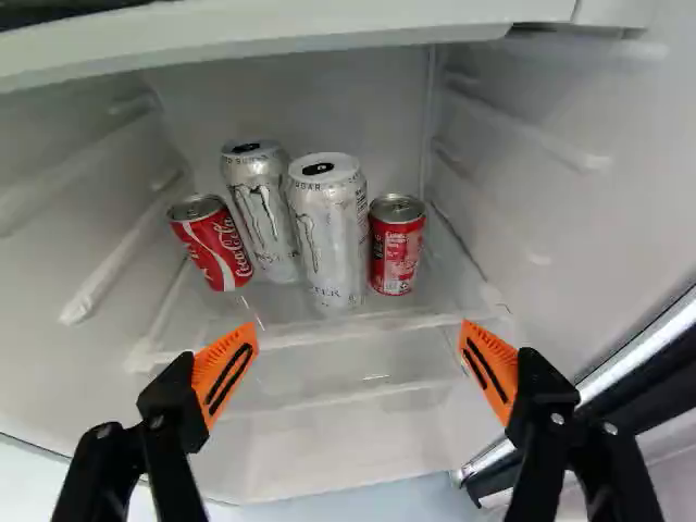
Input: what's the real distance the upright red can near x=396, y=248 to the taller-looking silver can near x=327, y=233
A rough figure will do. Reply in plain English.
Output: Around 8cm.
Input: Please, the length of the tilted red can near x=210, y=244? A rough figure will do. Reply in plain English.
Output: 11cm, roughly.
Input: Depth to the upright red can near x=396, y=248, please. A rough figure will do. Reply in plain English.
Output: It's 26cm away.
